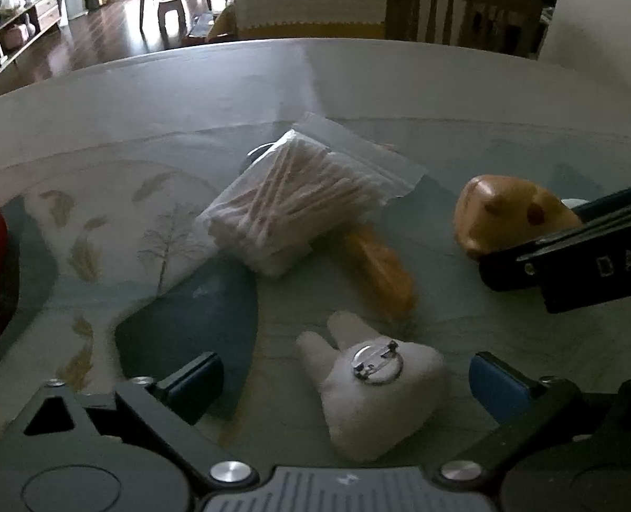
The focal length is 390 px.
farther item, the spot at (144, 96) vs the spot at (258, 32): The spot at (258, 32).
the spot at (273, 50) camera distance: 37.7 cm.
Euclidean the spot at (263, 386)–the spot at (345, 260): 7.7 cm.
